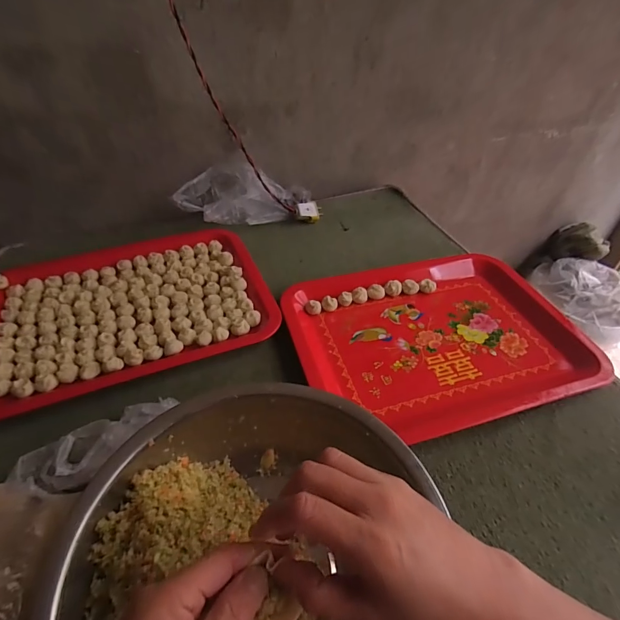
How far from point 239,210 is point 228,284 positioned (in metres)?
0.163

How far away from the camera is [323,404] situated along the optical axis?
350mm

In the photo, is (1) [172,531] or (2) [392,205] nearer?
(1) [172,531]

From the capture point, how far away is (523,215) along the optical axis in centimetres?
106.9

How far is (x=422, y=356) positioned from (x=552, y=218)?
940 mm

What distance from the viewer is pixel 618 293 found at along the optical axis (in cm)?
105.5

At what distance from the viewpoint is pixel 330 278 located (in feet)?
1.862

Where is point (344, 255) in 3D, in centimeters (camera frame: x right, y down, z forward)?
(6.0, -9.4, 64.9)

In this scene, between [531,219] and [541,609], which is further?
[531,219]

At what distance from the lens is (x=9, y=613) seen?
24.3 centimetres

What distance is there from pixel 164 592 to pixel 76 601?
0.424 ft

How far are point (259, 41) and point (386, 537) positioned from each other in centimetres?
67.5

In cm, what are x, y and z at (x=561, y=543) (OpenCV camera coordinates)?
(22.7, 21.1, 33.9)

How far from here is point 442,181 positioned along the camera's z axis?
883 millimetres

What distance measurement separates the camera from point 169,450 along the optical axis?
33.6 centimetres

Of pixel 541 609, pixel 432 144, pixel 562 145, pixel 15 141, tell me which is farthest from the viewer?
pixel 562 145

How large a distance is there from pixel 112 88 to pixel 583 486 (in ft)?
2.556

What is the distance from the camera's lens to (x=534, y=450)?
402mm

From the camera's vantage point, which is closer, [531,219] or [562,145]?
[562,145]

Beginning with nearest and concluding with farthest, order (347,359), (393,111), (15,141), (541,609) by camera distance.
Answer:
(541,609) → (347,359) → (15,141) → (393,111)

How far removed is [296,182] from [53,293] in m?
0.459

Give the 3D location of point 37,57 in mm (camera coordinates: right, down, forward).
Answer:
(-364, -337, 501)

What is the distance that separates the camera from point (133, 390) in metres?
0.434
